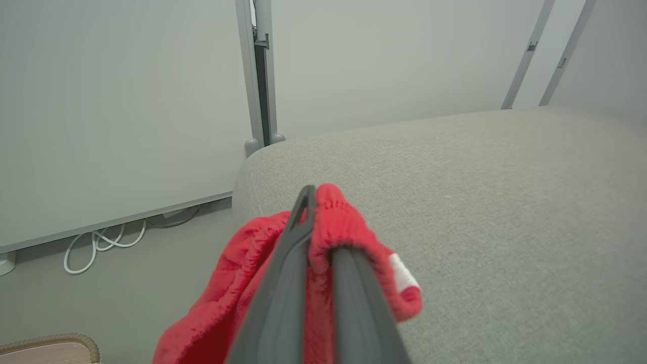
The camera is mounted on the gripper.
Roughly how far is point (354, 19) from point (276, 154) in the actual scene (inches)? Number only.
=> 18.2
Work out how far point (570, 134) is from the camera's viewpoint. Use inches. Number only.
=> 18.5
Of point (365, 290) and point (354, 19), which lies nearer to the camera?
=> point (365, 290)
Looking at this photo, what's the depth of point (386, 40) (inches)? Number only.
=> 27.5
